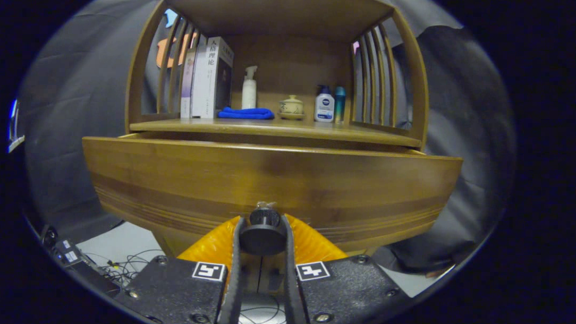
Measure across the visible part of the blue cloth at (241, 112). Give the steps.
Physical size ≈ 14.1 cm
Edges: (219, 112), (273, 114)
Size in pixels = √((273 - 219)² + (114 - 112)²) = 54 px
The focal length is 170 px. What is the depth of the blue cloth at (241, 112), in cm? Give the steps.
Depth = focal length × physical size / size in pixels = 170 × 14.1 / 54 = 44.4 cm
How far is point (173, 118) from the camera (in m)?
0.400
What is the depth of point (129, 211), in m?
0.156
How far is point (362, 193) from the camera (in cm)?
13.9
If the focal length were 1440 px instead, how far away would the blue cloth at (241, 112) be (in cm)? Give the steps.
Depth = focal length × physical size / size in pixels = 1440 × 14.1 / 54 = 376.0 cm
